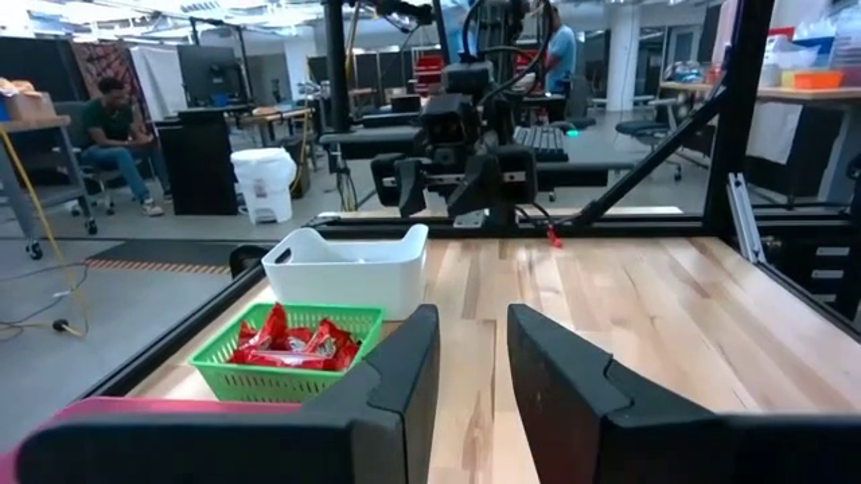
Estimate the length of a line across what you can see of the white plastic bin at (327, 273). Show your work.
Actual span ≈ 18.5 cm
Edges: (265, 272), (423, 272)
Span in the image = 423 - 265 = 158 px
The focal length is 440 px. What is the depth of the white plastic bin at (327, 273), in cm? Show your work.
Depth = focal length × actual span / span in the image = 440 × 18.5 / 158 = 51.5 cm
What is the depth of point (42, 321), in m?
2.440
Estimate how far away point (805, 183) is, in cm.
295.6
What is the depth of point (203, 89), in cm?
448.3
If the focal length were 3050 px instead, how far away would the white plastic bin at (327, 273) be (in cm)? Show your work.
Depth = focal length × actual span / span in the image = 3050 × 18.5 / 158 = 357.1 cm
